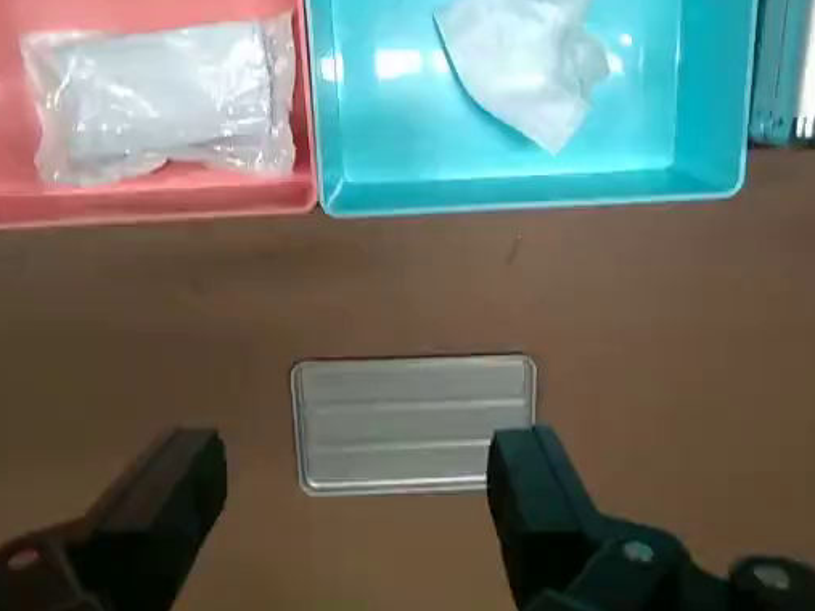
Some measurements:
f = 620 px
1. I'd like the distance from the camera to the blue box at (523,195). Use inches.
The camera is 20.1in from the blue box at (523,195).
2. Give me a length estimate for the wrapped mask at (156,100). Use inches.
It measures roughly 9.2in.
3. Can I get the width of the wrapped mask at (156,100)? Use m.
Close to 0.110m.
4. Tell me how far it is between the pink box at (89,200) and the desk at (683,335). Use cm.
Estimated: 56.7cm.
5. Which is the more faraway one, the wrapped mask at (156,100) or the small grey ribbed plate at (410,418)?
the small grey ribbed plate
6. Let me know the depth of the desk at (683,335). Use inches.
23.7in from the camera.
